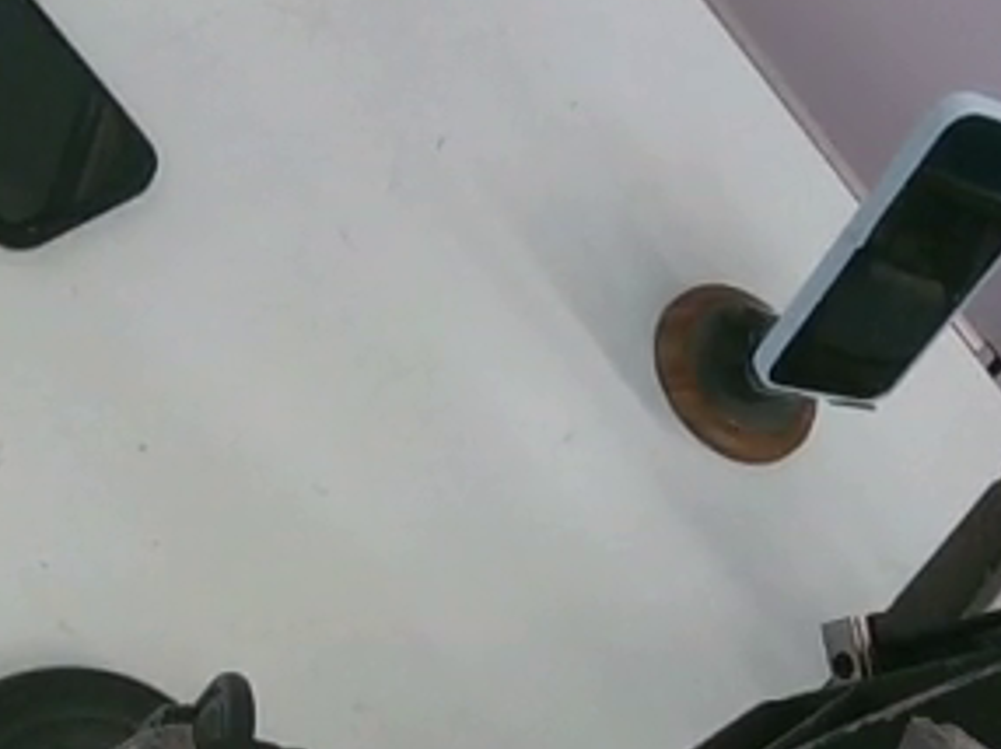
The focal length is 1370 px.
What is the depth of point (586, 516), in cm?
60.3
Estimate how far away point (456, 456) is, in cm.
57.8
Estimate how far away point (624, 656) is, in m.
0.59
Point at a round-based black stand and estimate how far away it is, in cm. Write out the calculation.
Location: (747, 421)
Edge pixels: (693, 293), (767, 463)
Span in pixels = sqrt((767 - 693)^2 + (463 - 293)^2) = 185 px
Real span ≈ 9.0 cm
Distance = focal length * real span / span in pixels = 1370 * 9.0 / 185 = 66.6 cm
